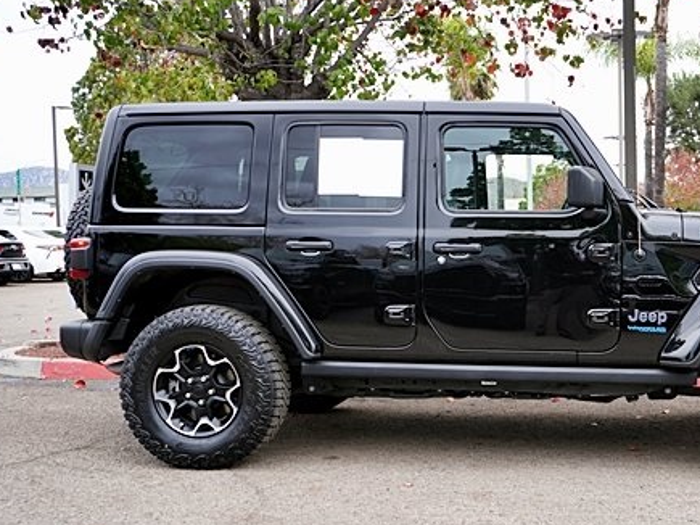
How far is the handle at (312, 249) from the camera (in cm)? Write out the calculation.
Edge pixels: (285, 247), (334, 248)
Actual size ≈ 24.2 cm
Size in the image = sqrt((334 - 285)^2 + (248 - 247)^2) = 49 px
Focal length ≈ 940 px
Distance from the camera = focal length * actual size / size in the image = 940 * 24.2 / 49 = 464.2 cm
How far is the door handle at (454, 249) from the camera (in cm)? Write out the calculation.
Edge pixels: (432, 249), (482, 249)
Actual size ≈ 23.9 cm
Size in the image = 482 - 432 = 50 px
Distance from the camera = focal length * actual size / size in the image = 940 * 23.9 / 50 = 449.3 cm
